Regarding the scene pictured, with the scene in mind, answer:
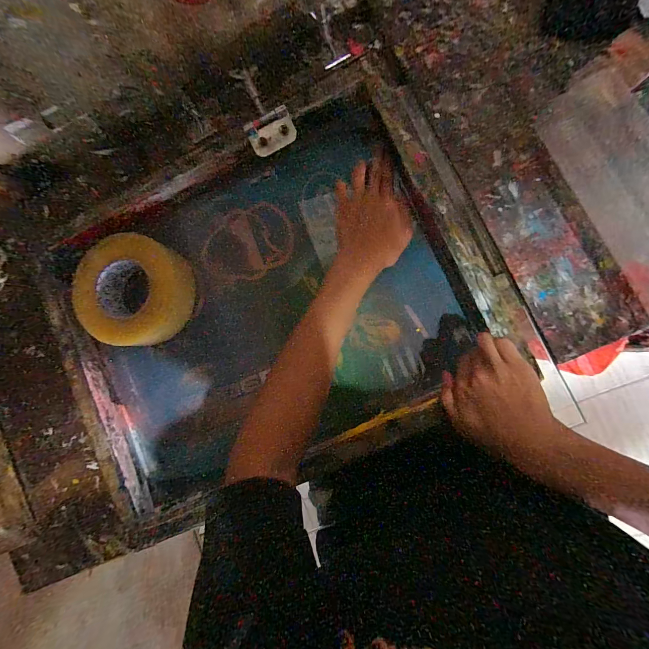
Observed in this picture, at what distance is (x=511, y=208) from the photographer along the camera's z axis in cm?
42.8

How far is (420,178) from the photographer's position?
1.332 ft

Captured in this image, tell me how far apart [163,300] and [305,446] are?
28.1 centimetres

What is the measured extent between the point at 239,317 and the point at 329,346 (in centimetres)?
13.4

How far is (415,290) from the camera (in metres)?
0.435

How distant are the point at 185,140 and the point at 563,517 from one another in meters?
0.606

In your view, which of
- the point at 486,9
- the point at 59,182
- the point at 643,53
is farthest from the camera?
the point at 59,182

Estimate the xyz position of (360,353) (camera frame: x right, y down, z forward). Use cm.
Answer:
(4.8, 3.9, 44.1)

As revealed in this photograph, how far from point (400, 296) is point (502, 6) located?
0.409m

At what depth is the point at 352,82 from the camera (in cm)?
42.3

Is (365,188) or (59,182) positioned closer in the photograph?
(365,188)

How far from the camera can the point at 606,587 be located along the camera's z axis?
27.0 centimetres

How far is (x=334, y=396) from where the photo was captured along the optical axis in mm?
432

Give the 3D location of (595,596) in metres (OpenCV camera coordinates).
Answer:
(0.223, 0.225, 0.274)

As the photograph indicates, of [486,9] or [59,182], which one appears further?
[59,182]

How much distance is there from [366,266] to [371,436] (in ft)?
0.718

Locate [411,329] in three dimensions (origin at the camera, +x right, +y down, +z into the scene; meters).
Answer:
(0.114, 0.006, 0.434)

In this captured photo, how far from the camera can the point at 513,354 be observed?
1.116 ft

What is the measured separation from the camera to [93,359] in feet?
1.504

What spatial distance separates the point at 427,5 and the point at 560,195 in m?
0.318

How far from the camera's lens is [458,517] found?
0.357 m

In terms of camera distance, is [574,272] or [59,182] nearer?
[574,272]

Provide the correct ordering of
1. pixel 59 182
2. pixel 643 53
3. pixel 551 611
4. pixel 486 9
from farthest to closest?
pixel 59 182, pixel 486 9, pixel 643 53, pixel 551 611
